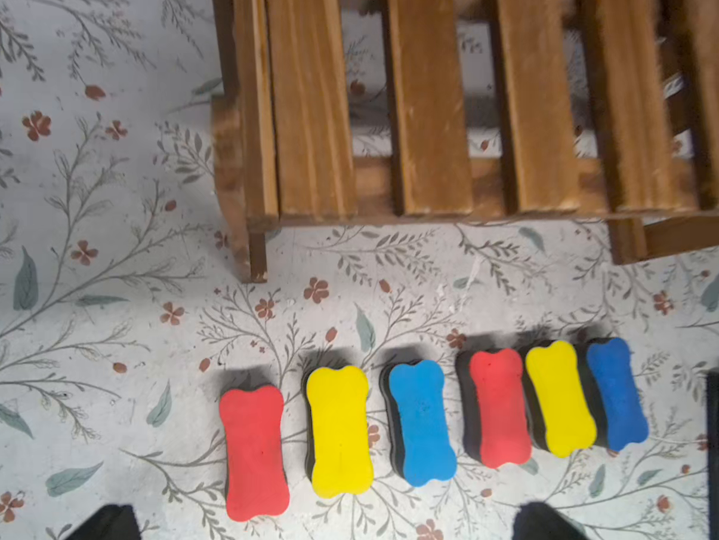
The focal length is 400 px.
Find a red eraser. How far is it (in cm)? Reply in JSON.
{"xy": [249, 410], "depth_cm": 23.2}
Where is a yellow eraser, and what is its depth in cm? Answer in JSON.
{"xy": [341, 469], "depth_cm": 23.8}
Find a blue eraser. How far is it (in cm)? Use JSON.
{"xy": [424, 454], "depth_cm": 24.8}
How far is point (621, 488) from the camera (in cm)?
28.9
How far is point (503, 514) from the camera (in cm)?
27.3
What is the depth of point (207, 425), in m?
0.24
